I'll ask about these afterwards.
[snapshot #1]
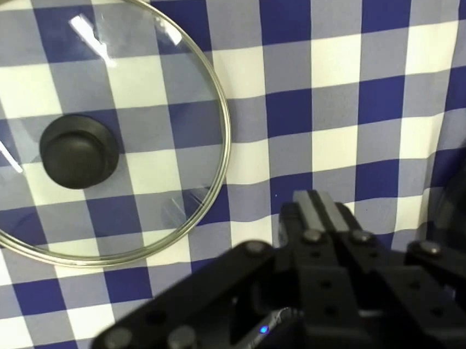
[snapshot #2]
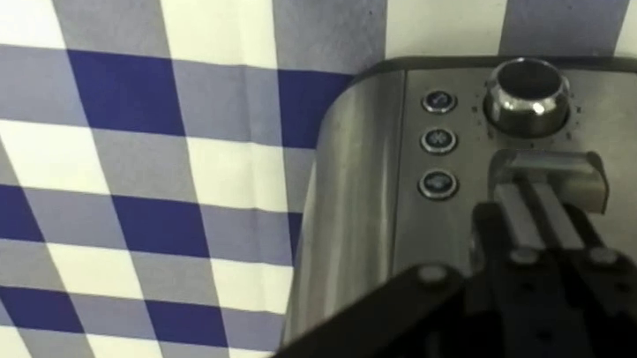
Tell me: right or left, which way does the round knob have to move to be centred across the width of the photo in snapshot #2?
left

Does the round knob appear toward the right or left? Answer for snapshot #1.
left

